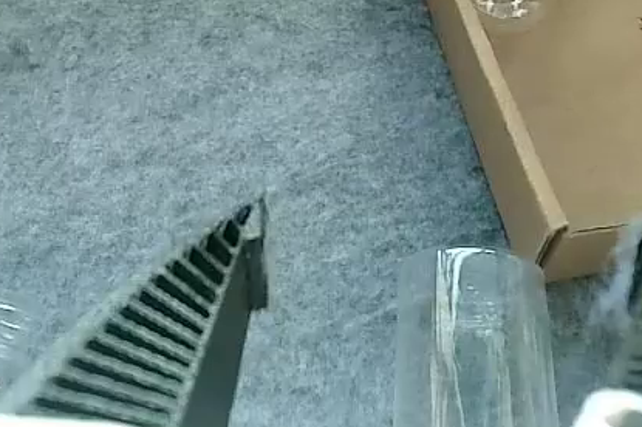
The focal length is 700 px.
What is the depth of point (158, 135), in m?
0.261
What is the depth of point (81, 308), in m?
0.226
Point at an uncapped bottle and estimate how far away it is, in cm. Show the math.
Position in the image: (474, 365)
Edge pixels: (395, 367), (553, 367)
Apparent span = 553 - 395 = 158 px
True span ~ 4.6 cm
Distance from the camera = focal length * true span / apparent span = 700 * 4.6 / 158 = 20.4 cm
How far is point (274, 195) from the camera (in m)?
0.244
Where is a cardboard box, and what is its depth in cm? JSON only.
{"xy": [486, 87], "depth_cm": 21.9}
